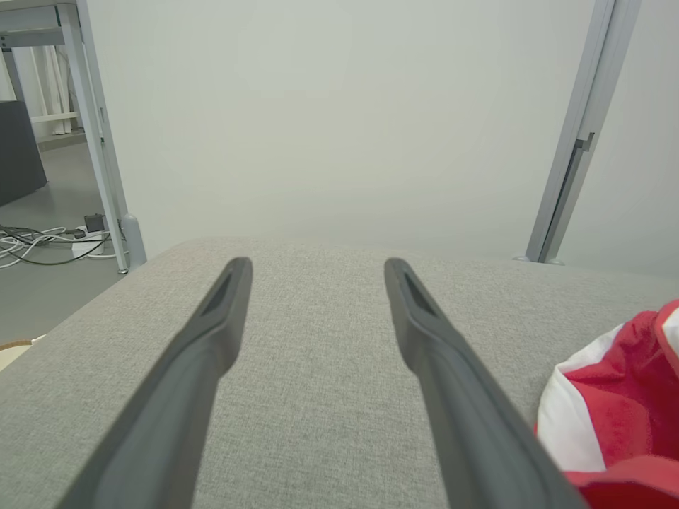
If I'm looking through this camera, how far away is the surface at (x=559, y=281)? Use a full sentence.
The range from the camera to the surface at (x=559, y=281) is 42.0 cm.
Find the distance between the surface at (x=531, y=370) and the camera. Use a full sentence.
The surface at (x=531, y=370) appears at a camera distance of 28.1 cm.
How far apart are the surface at (x=559, y=281) and the surface at (x=390, y=347) in real space, point to point? Use a full sentence.
The direct distance between the surface at (x=559, y=281) and the surface at (x=390, y=347) works out to 25.2 cm.
What's the depth of the surface at (x=390, y=347) in this frame? Use a full sentence.
The z-distance from the camera to the surface at (x=390, y=347) is 30.3 cm.
How far off is the surface at (x=419, y=232) from whoever took this picture? Use a full sentence.
The z-distance from the camera to the surface at (x=419, y=232) is 78.4 cm.
the depth at the surface at (x=629, y=243)? Answer in a sentence.
The distance between the camera and the surface at (x=629, y=243) comes out to 72.1 cm.
